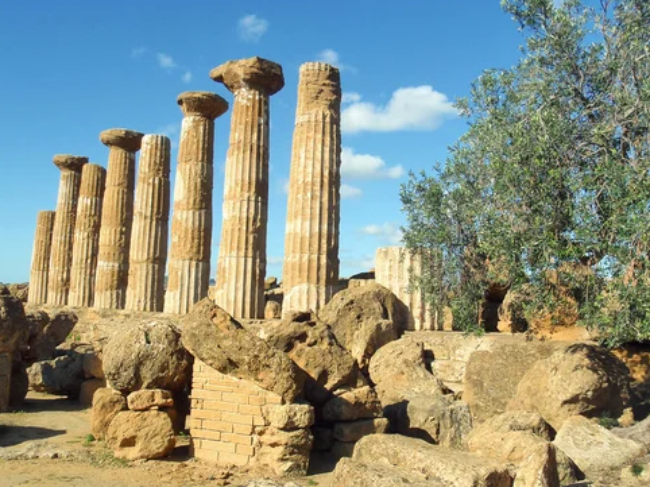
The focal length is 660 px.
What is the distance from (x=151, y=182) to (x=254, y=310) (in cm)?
622

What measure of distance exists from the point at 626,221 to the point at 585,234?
0.55 metres

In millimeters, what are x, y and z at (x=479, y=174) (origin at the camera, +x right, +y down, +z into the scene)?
(2710, -1206, 11531)

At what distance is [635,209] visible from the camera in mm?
7939

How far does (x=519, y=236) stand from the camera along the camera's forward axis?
9.05 meters

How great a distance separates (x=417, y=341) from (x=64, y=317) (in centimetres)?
1129

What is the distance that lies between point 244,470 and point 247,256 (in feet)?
25.9

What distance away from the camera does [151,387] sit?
29.3 feet

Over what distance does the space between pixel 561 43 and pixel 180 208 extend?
10866 millimetres

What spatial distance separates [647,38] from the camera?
9.28 m

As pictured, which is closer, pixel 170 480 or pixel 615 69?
pixel 170 480

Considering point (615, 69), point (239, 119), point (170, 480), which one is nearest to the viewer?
point (170, 480)

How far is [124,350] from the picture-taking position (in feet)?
29.5

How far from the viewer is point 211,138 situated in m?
17.7

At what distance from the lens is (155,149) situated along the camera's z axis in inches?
763

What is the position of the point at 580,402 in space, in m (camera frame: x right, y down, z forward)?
(3.49, 2.17, 8.96)

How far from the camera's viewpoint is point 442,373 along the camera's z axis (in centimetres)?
1166

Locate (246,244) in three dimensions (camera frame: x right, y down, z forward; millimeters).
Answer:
(-1833, 32, 15344)

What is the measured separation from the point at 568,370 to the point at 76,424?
7645 mm

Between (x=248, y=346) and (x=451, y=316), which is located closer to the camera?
(x=248, y=346)

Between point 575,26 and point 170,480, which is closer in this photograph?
point 170,480

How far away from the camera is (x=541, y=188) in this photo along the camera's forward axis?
29.2 ft

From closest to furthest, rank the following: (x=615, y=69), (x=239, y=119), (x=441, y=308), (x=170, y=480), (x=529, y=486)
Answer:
1. (x=529, y=486)
2. (x=170, y=480)
3. (x=615, y=69)
4. (x=441, y=308)
5. (x=239, y=119)
